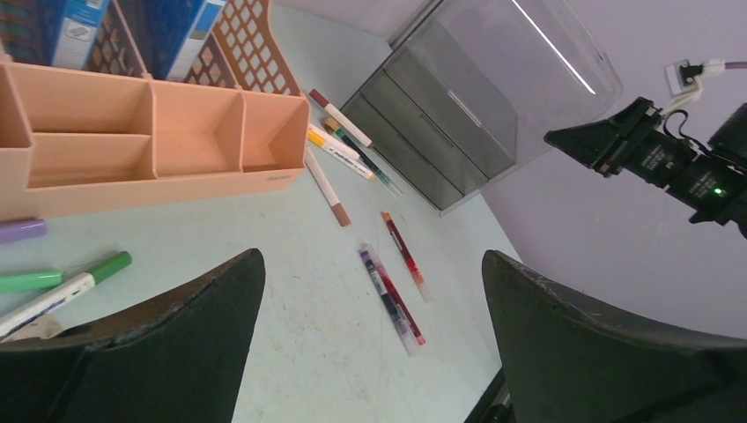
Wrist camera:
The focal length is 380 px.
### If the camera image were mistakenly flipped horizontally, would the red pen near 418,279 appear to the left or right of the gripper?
left

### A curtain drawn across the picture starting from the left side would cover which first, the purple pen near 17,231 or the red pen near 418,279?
the purple pen

